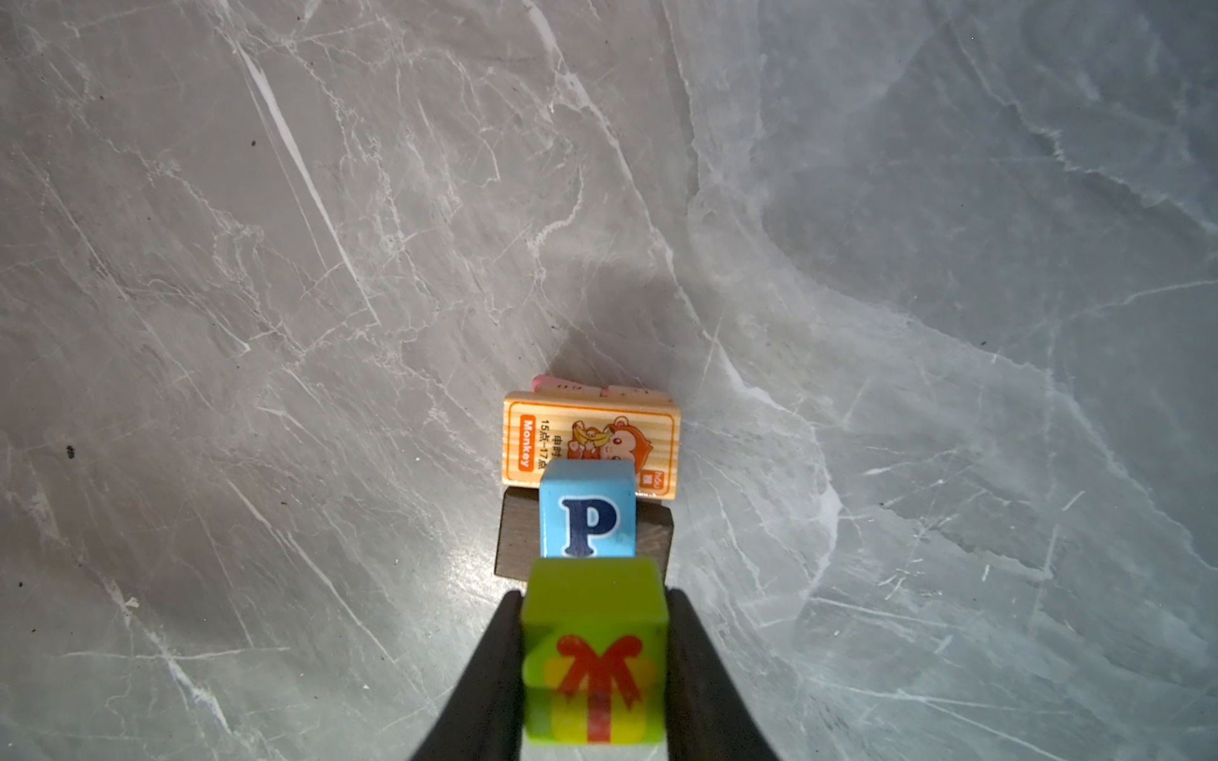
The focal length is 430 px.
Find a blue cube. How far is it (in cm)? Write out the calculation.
Position in the image: (585, 487)
Edges: (540, 508), (635, 508)
Size in pixels = 635 - 540 = 95 px
Actual size: about 2.8 cm
Distance from the camera = focal length * actual size / size in pixels = 430 * 2.8 / 95 = 12.7 cm
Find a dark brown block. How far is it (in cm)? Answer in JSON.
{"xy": [517, 553], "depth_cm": 15.0}
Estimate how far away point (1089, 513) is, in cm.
19.1
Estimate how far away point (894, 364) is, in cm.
19.1
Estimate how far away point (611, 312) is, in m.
0.198
